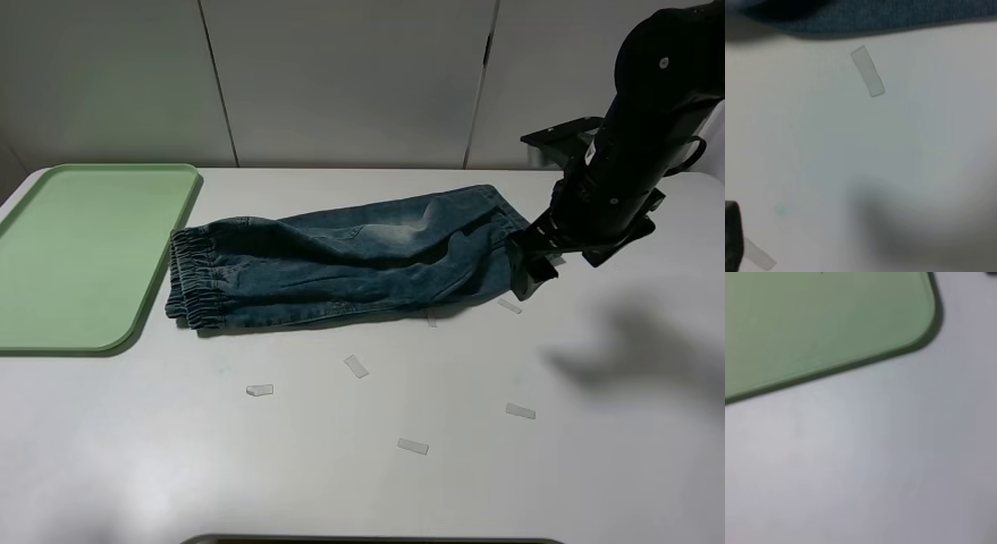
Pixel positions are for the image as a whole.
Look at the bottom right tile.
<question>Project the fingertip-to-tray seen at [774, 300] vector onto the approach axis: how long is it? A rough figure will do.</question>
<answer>27 centimetres</answer>
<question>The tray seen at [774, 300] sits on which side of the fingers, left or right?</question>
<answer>left</answer>
